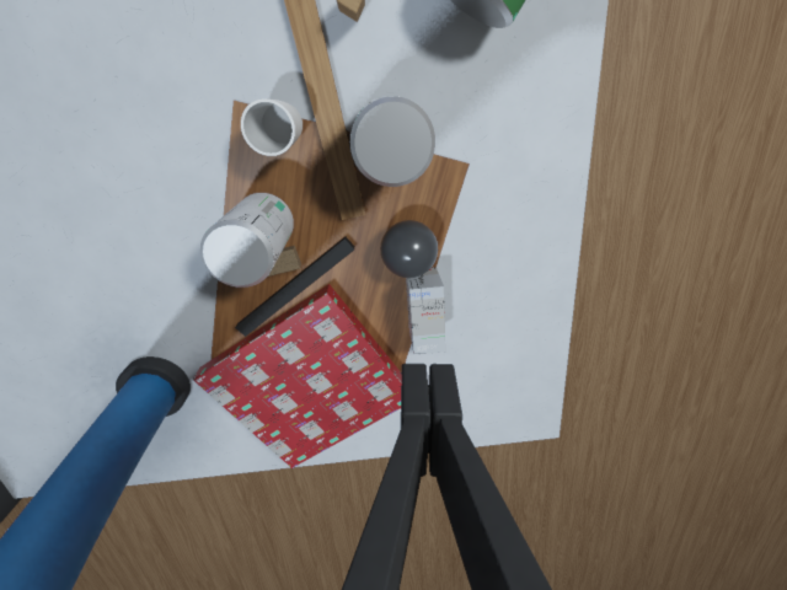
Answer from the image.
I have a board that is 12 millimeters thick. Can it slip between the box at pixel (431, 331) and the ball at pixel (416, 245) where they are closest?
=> no
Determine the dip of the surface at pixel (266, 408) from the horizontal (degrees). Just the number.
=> 0
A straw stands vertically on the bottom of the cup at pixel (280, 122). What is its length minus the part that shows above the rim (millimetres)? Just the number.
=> 66
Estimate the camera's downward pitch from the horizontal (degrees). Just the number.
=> 64
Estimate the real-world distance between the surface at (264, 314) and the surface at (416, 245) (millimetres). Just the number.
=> 219
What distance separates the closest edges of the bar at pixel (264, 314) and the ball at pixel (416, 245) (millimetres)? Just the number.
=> 34
